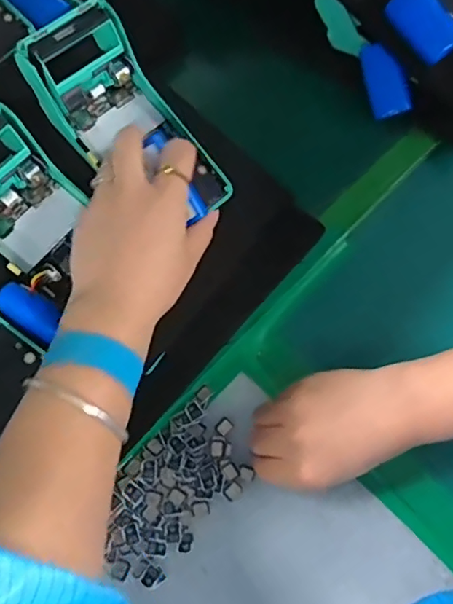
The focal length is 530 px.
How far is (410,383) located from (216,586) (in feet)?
0.678

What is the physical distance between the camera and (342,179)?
643 mm

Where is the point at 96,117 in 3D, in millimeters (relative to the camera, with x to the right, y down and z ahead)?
(-103, -145, 423)

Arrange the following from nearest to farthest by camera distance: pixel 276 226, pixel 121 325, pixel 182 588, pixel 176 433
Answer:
pixel 121 325 < pixel 182 588 < pixel 176 433 < pixel 276 226

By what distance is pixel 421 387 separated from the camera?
340 millimetres

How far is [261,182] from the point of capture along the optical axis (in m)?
0.464

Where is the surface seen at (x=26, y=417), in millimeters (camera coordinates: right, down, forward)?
(-101, 58, 268)

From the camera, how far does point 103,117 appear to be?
42.4 cm

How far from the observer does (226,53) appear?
63.8cm

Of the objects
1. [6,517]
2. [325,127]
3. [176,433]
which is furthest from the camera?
[325,127]

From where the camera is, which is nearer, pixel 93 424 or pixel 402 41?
pixel 93 424

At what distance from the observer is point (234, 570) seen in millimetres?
394

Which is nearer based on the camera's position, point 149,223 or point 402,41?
point 149,223

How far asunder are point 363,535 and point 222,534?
0.107 meters

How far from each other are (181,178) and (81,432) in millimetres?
167

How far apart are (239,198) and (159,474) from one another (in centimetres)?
24.2

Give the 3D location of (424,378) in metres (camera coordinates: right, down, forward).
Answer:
(0.128, 0.049, 0.342)

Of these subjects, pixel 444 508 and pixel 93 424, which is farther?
pixel 444 508

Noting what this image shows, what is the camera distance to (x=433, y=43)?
46.0 centimetres

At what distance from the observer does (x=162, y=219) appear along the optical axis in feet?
1.123

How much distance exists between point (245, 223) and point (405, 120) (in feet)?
0.668

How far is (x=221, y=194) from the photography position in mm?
424

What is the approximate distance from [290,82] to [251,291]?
0.911ft
